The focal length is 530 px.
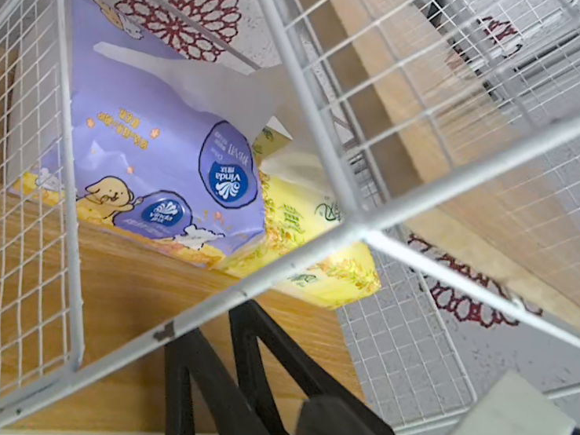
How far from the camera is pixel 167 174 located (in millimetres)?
257

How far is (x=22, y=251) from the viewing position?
20.3 cm

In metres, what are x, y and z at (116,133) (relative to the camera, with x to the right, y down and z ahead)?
(-0.079, -0.036, 0.231)

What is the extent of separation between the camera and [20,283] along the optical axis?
7.79 inches

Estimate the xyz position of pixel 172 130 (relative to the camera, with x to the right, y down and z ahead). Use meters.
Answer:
(-0.059, -0.041, 0.258)

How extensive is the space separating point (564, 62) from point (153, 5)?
576mm

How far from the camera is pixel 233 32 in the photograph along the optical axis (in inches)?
26.00

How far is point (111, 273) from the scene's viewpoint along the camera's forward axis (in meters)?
0.251

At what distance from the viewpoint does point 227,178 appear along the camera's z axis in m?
0.289

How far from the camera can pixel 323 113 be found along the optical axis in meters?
0.121

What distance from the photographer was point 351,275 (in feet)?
1.241

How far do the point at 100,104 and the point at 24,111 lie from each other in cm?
3.8

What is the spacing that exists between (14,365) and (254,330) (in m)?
0.111

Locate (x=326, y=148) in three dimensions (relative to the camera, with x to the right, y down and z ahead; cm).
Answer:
(0.7, -1.4, 11.6)

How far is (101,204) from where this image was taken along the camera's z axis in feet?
0.799
